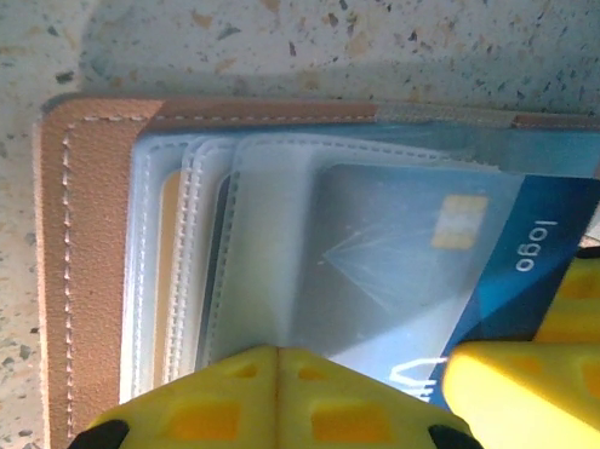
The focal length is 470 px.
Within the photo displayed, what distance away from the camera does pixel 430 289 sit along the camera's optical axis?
95mm

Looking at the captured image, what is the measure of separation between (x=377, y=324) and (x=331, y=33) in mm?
57

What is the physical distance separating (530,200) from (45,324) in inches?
3.32

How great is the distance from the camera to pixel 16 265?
68mm

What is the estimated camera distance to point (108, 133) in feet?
0.20

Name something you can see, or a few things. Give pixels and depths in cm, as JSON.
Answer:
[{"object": "holder", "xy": [83, 275], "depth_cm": 6.8}, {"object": "blue card", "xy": [525, 262], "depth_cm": 9.4}]

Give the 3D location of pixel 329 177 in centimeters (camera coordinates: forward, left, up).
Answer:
(7.9, -0.5, 0.8)

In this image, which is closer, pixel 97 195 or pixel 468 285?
pixel 97 195

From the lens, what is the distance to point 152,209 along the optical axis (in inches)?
2.64

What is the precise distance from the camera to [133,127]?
0.202 feet

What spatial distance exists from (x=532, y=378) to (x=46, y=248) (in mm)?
85

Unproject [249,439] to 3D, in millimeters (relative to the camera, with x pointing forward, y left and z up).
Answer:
(61, 7, -27)

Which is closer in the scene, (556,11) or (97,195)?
(97,195)

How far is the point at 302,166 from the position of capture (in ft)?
0.25

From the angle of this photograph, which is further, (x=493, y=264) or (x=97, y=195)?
(x=493, y=264)

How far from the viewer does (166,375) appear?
8.2 cm

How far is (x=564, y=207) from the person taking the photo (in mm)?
90

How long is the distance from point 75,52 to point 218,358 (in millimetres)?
56
